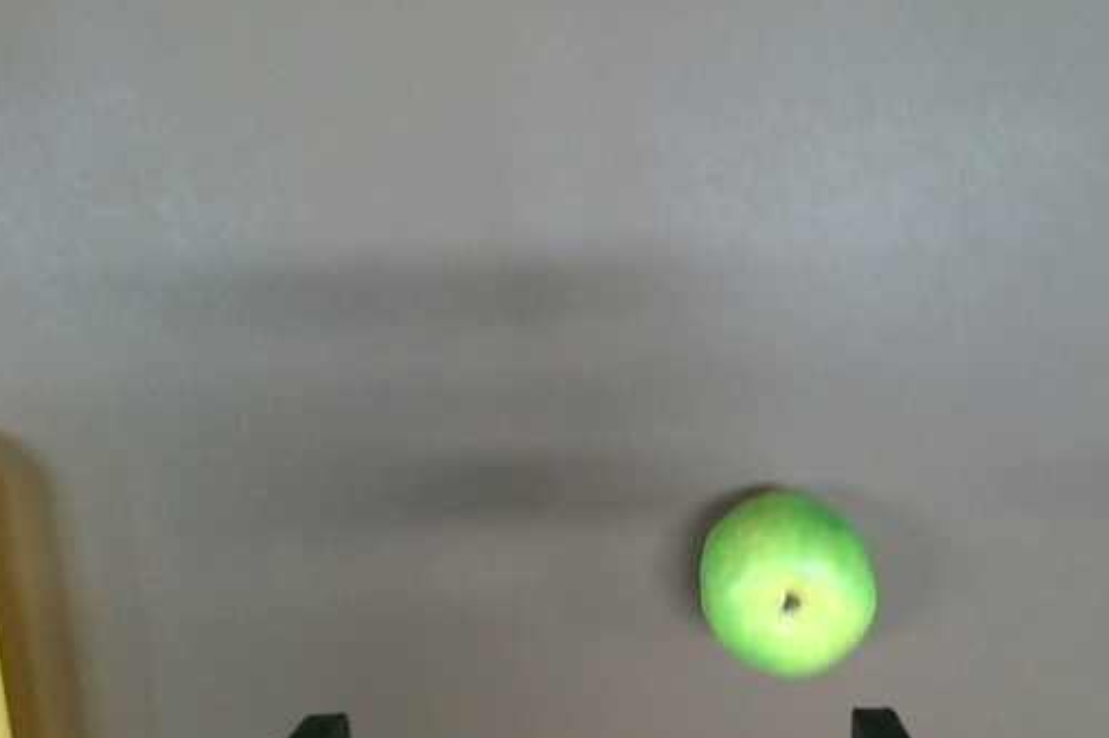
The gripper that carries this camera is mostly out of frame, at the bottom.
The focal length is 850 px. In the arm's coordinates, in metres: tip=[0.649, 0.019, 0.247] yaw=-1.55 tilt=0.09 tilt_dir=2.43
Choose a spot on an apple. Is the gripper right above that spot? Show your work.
Apple: pixel (787, 568)
Going straight down, the gripper lands at: (660, 448)
Error right in the image ≈ 0.055 m
Error up in the image ≈ -0.036 m
Image right, in the arm's axes = (cos(yaw), sin(yaw)) = (cos(-1.55), sin(-1.55)) = (0.021, -1.000)
Image up, in the arm's axes = (-sin(yaw), cos(yaw)) = (1.000, 0.021)
Move = error right × image right + error up × image up = 0.055 × (0.021, -1.000) + (-0.036) × (1.000, 0.021) = (-0.035, -0.056) m
Goal = tip + move = (0.649, 0.019) + (-0.035, -0.056) = (0.614, -0.037) m
Distance to move = √((-0.035)² + (-0.056)²) = 0.066 m
Lined up (within 0.02 m)? 0.066 ≥ 0.02, so no
